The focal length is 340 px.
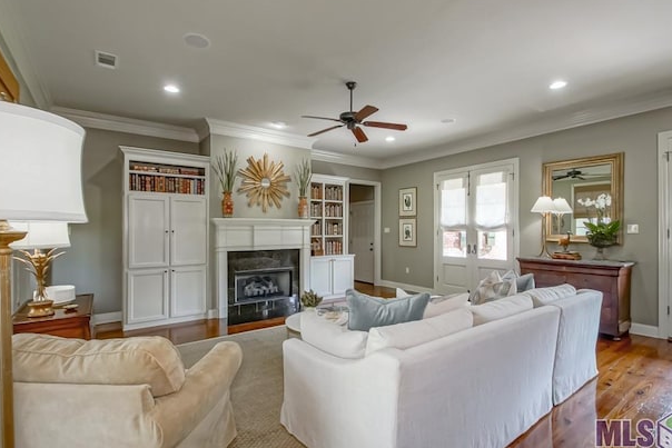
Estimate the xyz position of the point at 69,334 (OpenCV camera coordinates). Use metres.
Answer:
(-1.96, 0.81, 2.57)

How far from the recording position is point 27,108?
3.08 ft

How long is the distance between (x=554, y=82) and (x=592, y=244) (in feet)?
6.87

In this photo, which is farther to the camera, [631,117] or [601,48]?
[631,117]

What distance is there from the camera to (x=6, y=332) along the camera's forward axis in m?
1.04

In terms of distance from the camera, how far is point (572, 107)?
4.22 m

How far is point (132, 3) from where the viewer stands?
2.37 meters

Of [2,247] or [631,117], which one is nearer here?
[2,247]

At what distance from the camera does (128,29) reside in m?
2.68

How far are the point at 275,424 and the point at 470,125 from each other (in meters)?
4.54

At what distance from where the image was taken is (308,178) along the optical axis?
224 inches

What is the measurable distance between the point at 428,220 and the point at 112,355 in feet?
19.7

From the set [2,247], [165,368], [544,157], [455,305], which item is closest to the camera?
[2,247]

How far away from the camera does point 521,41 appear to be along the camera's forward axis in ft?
9.08

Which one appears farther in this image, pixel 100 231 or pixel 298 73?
pixel 100 231

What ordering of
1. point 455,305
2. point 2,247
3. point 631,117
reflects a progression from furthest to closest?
point 631,117
point 455,305
point 2,247

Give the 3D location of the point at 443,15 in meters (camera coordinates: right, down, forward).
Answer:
(0.77, -1.50, 2.44)

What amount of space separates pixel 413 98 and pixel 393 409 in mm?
3463

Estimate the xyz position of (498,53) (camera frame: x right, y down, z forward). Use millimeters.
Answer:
(1418, -1480, 2960)

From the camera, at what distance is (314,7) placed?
2.38m

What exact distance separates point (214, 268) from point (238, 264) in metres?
0.34

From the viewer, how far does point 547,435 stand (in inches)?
81.8

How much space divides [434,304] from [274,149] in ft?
13.3
